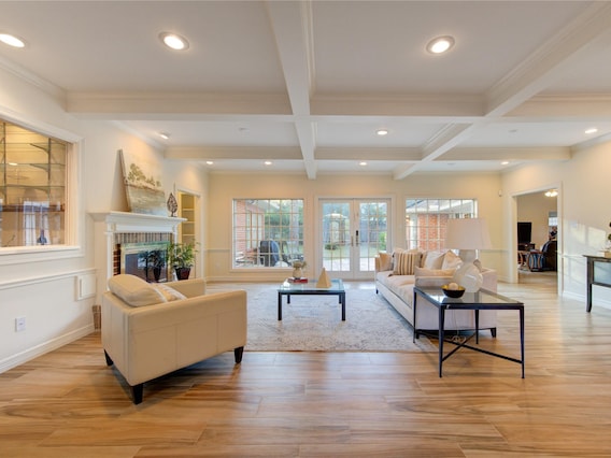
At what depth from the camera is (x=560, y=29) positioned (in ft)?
6.21

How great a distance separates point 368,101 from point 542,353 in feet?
9.76

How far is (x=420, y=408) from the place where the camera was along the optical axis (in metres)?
1.83

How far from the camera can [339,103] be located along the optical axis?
2937 millimetres

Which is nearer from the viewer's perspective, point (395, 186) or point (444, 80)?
point (444, 80)

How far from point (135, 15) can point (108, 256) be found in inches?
99.8

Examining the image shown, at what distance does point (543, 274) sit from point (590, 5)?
7621 millimetres

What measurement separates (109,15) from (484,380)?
12.2ft

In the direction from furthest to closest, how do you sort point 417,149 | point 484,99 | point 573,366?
1. point 417,149
2. point 484,99
3. point 573,366

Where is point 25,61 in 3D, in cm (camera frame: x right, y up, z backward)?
(-236, 142, -253)

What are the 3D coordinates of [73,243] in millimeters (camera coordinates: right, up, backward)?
(-2440, -153, -3137)

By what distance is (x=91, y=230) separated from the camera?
335 cm

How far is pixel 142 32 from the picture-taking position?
210 cm

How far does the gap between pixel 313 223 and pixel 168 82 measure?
4.20m

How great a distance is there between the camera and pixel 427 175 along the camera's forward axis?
6.45 metres

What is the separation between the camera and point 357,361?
2469 mm

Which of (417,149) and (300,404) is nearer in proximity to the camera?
(300,404)

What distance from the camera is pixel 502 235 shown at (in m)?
6.27

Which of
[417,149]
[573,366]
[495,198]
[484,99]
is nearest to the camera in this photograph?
[573,366]

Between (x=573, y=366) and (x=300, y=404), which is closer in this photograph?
(x=300, y=404)

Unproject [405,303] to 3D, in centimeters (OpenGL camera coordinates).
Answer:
(119, -89, -333)

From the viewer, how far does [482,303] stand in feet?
7.33

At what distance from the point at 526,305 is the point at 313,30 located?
481 centimetres
